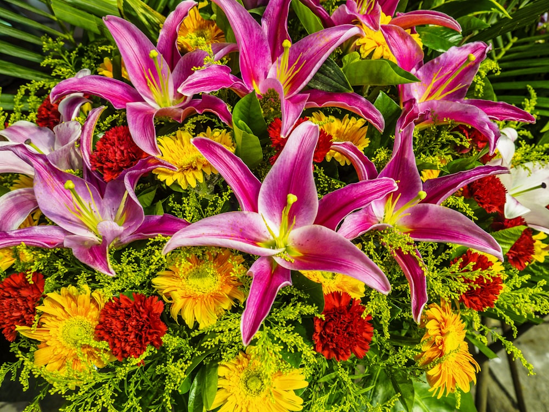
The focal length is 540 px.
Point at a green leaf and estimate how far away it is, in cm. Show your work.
Location: (376, 73)
Opposite edges: (343, 71), (418, 79)
Span in the image = sqrt((418 - 343)^2 + (79 - 71)^2) = 75 px
Actual span: about 7.3 cm
Depth = focal length * actual span / span in the image = 540 * 7.3 / 75 = 52.6 cm
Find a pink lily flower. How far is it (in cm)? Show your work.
Location: (285, 222)
Opposite edges: (179, 230), (382, 272)
Span in the image = sqrt((382 - 179)^2 + (272 - 230)^2) = 207 px
Actual span: about 17.4 cm
Depth = focal length * actual span / span in the image = 540 * 17.4 / 207 = 45.4 cm
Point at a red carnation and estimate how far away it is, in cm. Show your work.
Location: (131, 324)
Opposite edges: (97, 338), (163, 309)
Span in the image = sqrt((163 - 97)^2 + (338 - 309)^2) = 72 px
Actual span: about 6.4 cm
Depth = focal length * actual span / span in the image = 540 * 6.4 / 72 = 48.0 cm
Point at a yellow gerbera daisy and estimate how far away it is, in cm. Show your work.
Location: (446, 351)
Opposite edges: (435, 303), (452, 392)
Span in the image = sqrt((452 - 435)^2 + (392 - 303)^2) = 91 px
Actual span: about 9.0 cm
Depth = focal length * actual span / span in the image = 540 * 9.0 / 91 = 53.4 cm
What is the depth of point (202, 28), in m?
0.602
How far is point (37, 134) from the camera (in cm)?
58.4
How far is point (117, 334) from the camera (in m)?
0.476
